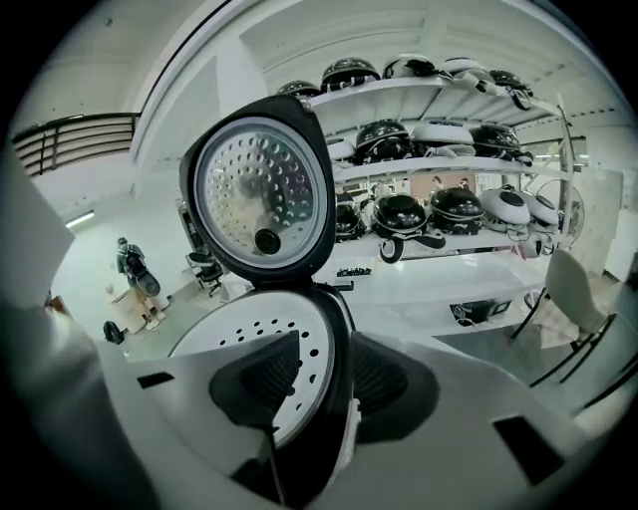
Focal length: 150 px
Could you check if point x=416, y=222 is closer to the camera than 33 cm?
no
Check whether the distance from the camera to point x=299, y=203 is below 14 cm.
no
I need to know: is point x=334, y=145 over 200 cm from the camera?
no
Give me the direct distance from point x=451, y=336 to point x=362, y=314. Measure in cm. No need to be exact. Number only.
75
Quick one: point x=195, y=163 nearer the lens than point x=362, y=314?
yes
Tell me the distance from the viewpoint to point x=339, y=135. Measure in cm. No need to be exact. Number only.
106
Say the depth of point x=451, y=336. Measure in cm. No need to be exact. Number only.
88
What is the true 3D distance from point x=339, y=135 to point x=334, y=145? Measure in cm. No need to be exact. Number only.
58
